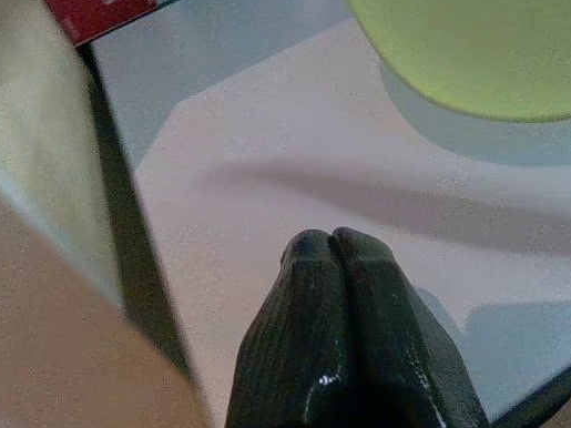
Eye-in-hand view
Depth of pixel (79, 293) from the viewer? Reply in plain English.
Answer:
It's about 10.1 in away.
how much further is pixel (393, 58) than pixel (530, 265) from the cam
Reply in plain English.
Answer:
The gap is 1.4 in.
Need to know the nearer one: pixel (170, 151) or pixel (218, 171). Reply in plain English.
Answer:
Pixel (218, 171) is in front.
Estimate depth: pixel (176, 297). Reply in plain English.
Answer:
I'd say 8.5 in.
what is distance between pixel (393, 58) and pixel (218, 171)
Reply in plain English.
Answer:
I get 5.2 in.
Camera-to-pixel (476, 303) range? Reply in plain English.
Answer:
Somewhere near 6.2 in.
